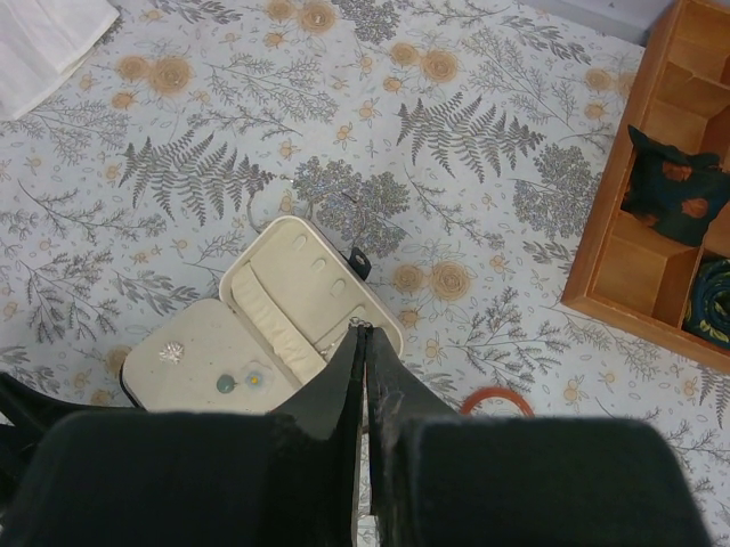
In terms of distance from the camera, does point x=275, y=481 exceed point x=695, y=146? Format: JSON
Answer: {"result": false}
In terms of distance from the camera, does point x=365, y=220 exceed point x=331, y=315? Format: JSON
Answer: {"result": true}
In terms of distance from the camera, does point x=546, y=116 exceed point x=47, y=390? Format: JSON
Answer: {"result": true}
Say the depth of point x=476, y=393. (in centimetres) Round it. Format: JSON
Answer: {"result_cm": 42}
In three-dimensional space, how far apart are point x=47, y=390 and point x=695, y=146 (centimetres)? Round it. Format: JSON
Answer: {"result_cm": 69}
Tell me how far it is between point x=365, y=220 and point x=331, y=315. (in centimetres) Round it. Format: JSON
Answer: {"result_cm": 11}
